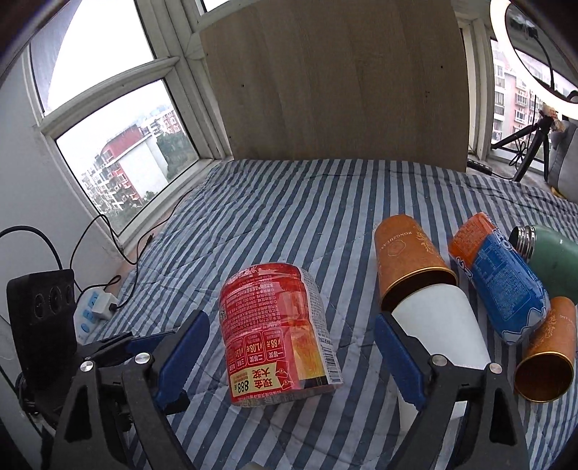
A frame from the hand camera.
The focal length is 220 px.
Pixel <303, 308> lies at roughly 145 millimetres from the camera.
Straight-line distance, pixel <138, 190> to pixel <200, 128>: 259 millimetres.
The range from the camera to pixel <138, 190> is 475 millimetres.
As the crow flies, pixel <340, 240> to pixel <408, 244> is 114 millimetres.
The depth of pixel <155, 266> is 341 millimetres.
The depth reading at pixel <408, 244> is 167 millimetres.
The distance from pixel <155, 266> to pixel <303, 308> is 313 millimetres.
